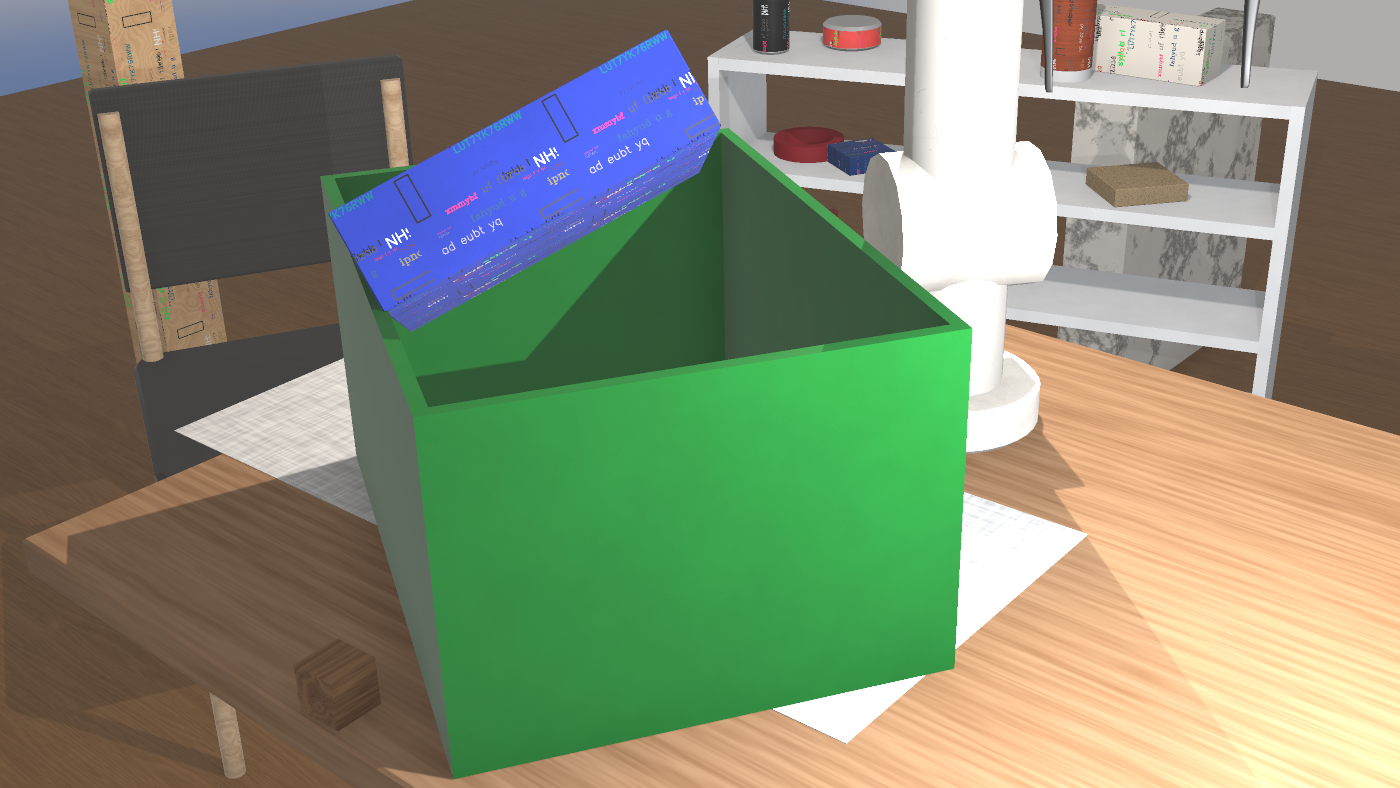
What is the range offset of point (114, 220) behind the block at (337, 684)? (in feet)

4.3 ft more distance.

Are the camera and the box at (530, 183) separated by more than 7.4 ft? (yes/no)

No

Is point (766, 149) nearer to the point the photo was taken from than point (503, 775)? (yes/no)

No

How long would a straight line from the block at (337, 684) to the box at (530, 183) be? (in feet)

It's about 1.0 ft.

